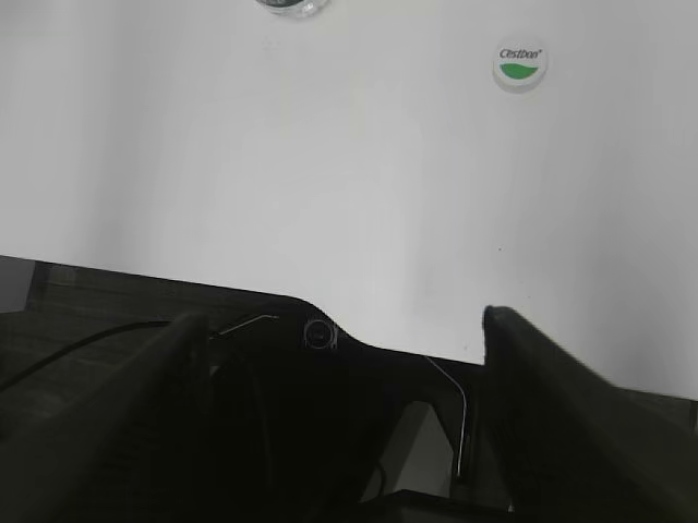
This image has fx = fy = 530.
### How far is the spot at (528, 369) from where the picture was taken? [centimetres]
9.3 centimeters

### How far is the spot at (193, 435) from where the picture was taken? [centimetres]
10.9 centimeters

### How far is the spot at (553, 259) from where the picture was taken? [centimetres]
32.4 centimeters

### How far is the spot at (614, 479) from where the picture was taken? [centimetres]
6.6 centimeters

